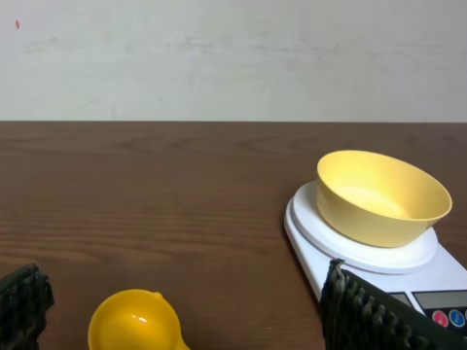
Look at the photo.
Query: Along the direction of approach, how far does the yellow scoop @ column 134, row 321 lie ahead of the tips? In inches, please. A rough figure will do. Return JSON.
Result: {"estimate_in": 4}
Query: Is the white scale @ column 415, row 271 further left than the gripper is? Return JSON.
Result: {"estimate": false}
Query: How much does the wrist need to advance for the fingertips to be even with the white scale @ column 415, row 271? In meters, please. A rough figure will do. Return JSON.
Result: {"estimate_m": 0.15}
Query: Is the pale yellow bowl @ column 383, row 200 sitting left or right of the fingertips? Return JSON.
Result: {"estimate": "right"}
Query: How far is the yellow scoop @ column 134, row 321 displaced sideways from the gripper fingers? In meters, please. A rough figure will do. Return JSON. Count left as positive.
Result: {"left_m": 0.04}
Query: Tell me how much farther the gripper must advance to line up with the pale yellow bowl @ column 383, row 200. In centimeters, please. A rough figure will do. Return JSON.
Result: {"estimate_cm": 22}
